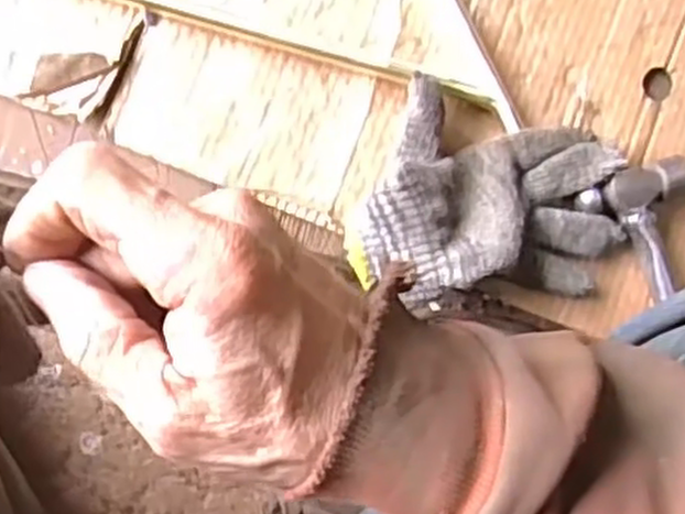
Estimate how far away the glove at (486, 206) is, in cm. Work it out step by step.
Edge pixels: (346, 238), (626, 238)
Physical size ≈ 19.3 cm
Apparent size = 626 − 346 = 280 px
Focal length ≈ 860 px
Depth = focal length × physical size / apparent size = 860 × 19.3 / 280 = 59.3 cm
